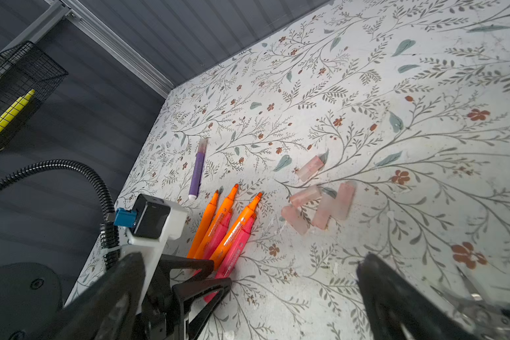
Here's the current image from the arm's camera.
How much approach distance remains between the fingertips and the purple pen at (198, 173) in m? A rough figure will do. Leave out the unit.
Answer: 0.31
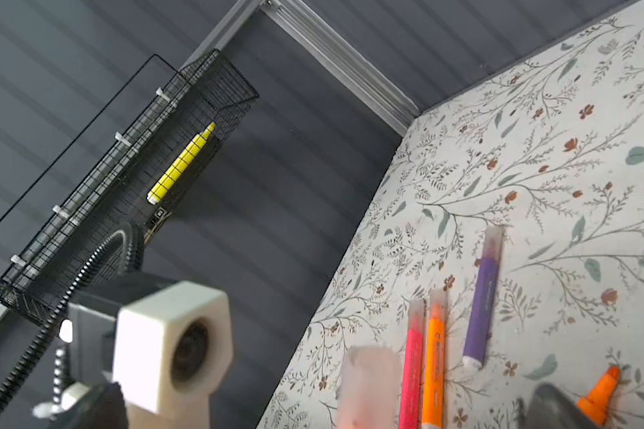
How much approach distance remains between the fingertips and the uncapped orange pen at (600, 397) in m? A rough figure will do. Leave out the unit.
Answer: 0.12
